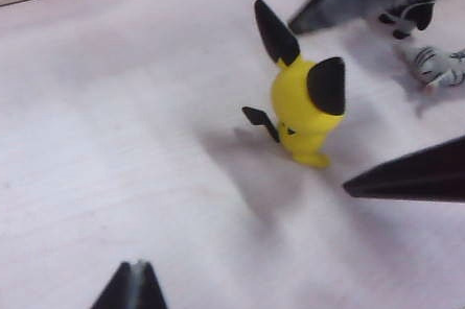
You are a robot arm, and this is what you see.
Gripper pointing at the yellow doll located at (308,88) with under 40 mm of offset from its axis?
no
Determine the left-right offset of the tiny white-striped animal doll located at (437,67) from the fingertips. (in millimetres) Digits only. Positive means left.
-139
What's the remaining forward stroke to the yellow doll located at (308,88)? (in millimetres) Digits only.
95
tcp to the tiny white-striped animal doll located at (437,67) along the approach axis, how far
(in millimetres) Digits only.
158
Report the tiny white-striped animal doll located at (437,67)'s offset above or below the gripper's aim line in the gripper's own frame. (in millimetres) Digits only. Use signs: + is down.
31
